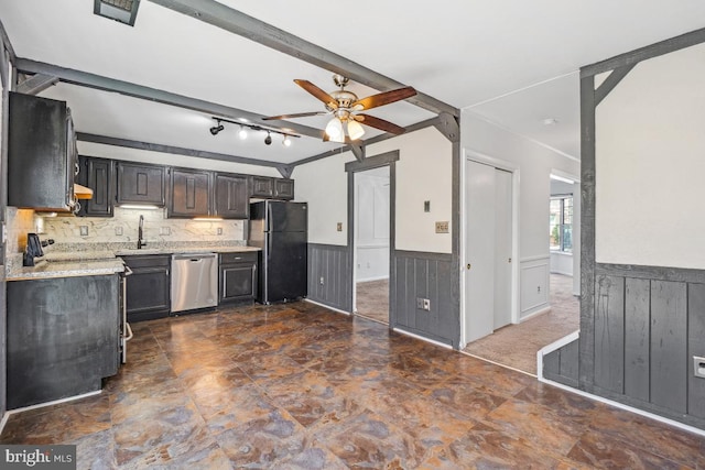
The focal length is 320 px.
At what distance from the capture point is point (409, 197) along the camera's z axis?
3.96 m

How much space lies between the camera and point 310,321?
446 cm

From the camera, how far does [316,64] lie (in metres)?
2.34

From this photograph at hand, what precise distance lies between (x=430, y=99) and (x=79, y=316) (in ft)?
11.5

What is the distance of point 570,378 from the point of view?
2604mm

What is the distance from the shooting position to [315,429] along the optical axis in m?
2.07

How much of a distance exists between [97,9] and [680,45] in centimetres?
367

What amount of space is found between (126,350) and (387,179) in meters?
6.01

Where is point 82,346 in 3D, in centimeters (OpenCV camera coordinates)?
(-207, 85, 247)

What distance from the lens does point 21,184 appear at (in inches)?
89.8

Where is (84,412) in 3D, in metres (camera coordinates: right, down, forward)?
(-1.88, 1.25, 2.26)

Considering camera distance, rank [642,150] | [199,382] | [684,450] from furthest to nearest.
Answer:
[199,382] > [642,150] > [684,450]

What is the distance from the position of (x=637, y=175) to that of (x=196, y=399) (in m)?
3.62

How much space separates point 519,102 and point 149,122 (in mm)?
4219

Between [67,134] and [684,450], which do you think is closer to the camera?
[684,450]

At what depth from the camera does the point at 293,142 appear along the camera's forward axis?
4.75 meters

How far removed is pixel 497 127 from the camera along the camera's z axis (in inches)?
154

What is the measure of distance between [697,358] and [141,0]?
4021 millimetres

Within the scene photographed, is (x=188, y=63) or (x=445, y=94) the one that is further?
(x=445, y=94)

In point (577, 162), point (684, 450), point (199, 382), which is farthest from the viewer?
point (577, 162)

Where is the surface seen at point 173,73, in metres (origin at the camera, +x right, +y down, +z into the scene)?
(-1.49, -1.35, 2.68)

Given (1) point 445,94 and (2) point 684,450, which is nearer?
(2) point 684,450

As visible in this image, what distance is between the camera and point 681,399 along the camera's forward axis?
6.95 ft
